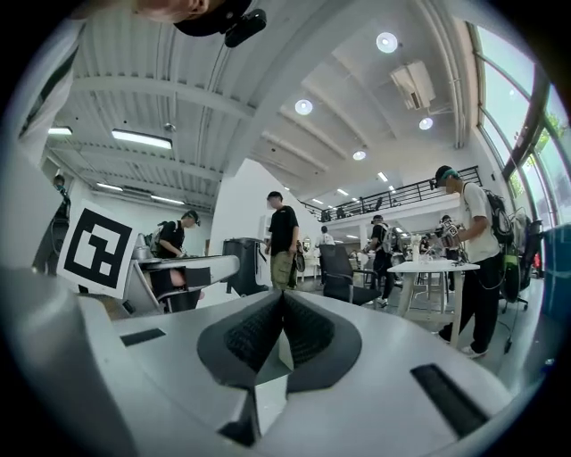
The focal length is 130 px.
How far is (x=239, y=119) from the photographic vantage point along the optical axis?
61.08 inches

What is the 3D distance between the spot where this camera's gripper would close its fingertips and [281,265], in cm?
167.9

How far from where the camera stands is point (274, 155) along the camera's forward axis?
237.74 inches

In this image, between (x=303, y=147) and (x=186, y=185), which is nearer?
(x=186, y=185)

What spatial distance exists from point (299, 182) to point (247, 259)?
7.081 metres

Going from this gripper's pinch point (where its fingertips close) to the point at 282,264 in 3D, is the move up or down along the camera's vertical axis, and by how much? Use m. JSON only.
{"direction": "down", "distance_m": 0.442}

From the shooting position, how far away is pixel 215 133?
1768mm

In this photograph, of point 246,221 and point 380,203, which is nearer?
point 246,221

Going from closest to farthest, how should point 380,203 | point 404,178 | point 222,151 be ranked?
point 222,151, point 404,178, point 380,203

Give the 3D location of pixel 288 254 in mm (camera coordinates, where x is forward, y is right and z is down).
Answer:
(1777, 42, 373)

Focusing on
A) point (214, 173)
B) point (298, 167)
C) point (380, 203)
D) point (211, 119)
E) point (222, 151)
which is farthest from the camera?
point (298, 167)

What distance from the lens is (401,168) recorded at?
420.4cm

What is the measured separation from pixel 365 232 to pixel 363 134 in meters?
4.204

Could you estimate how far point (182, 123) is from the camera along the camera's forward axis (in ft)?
4.800

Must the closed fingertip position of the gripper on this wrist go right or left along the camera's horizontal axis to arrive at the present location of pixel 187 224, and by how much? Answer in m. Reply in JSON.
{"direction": "left", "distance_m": 1.521}

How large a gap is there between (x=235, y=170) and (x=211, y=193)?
2.059m

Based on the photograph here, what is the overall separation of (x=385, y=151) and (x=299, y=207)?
474.9 centimetres

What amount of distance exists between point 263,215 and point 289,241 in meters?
2.030

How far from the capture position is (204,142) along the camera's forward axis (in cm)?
192.8

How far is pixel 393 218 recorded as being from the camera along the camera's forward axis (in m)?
4.486

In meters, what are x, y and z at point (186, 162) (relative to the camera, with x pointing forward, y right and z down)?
(2.421, -2.214, -1.429)

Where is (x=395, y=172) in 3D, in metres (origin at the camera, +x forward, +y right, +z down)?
(4.724, 4.875, -2.407)

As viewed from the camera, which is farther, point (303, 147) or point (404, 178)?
point (303, 147)

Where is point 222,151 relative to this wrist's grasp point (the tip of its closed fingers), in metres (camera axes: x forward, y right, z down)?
(2.085, -1.173, -1.475)

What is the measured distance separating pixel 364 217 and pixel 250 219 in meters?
4.805

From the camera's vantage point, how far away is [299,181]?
8100 millimetres

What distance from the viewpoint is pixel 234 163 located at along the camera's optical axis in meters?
2.226
